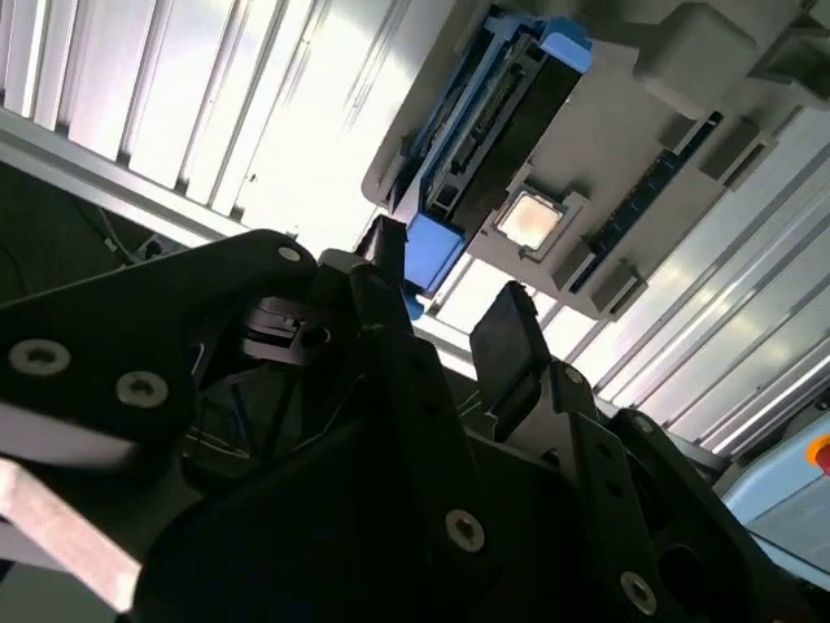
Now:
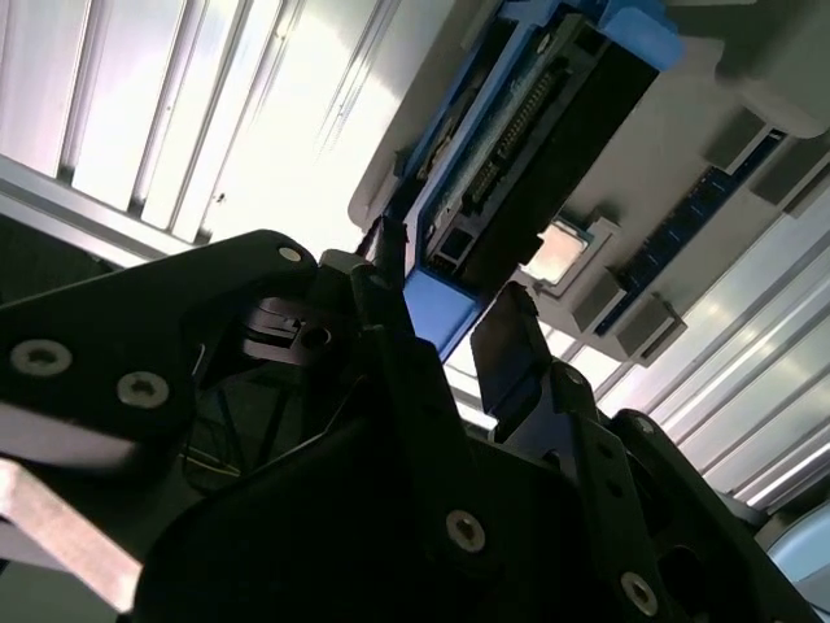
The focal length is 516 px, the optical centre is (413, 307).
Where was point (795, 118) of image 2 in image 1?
[688, 106]
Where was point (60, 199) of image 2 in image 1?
[119, 179]
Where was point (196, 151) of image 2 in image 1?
[234, 137]
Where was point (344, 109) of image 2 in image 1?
[358, 102]
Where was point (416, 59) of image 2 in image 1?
[418, 60]
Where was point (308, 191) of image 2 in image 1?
[327, 171]
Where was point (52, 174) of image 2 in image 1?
[112, 158]
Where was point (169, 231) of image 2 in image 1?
[209, 206]
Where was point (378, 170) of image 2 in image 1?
[386, 152]
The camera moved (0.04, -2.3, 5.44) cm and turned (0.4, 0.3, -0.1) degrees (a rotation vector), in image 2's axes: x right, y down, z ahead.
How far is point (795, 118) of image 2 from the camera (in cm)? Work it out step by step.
In image 1: (688, 106)
Lens distortion: small
With the camera's turn undone = (688, 106) rotated by (-0.4, -0.3, 0.1) degrees = (684, 111)
Disparity in x = 684 − 795 = -111 px
Pixels from centre = 684 − 413 = 271 px
Depth = (focal length × move right − pixels from centre × move ahead) / disparity = (516 × 0.04 − 271 × 5.44) / (-111) = (20.64 − 1474.24) / (-111) = -1453.6 / (-111) = 13.1 cm
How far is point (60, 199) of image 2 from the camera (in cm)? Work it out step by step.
In image 1: (119, 179)
Lens distortion: small
With the camera's turn undone = (119, 179) rotated by (-0.4, -0.3, 0.1) degrees = (116, 182)
Disparity in x = 116 − 60 = 56 px
Pixels from centre = 116 − 413 = -297 px
Depth = (focal length × move right − pixels from centre × move ahead) / disparity = (516 × 0.04 − (-297) × 5.44) / 56 = (20.64 − (-1615.68)) / 56 = 1636.32 / 56 = 29.2 cm
